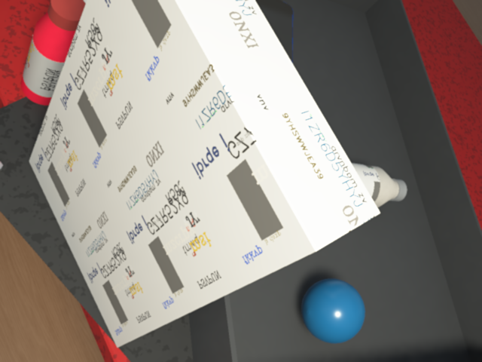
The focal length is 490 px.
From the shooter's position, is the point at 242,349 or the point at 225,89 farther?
the point at 242,349

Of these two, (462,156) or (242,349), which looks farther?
(462,156)

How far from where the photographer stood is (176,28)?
23.6 centimetres

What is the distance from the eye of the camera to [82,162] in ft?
1.210

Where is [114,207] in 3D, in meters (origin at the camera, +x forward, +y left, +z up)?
(0.349, 0.090, -0.018)

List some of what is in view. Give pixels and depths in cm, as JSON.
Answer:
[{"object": "ball", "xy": [333, 311], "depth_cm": 49.1}, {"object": "bottle", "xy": [50, 49], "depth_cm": 42.4}]

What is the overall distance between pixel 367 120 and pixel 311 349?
368 mm

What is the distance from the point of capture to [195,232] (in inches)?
10.97

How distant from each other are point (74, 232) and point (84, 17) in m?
0.199

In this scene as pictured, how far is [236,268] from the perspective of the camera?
0.848 ft

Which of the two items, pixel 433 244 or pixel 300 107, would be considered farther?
pixel 433 244

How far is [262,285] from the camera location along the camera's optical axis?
0.531 m

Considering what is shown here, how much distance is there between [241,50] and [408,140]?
0.586 metres

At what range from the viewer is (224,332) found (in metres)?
0.416

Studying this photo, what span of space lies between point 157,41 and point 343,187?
0.392ft

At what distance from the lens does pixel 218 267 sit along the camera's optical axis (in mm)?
271

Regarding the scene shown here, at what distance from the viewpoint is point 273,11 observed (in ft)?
2.388

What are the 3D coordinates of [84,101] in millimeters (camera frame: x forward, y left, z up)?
(335, 107, 54)
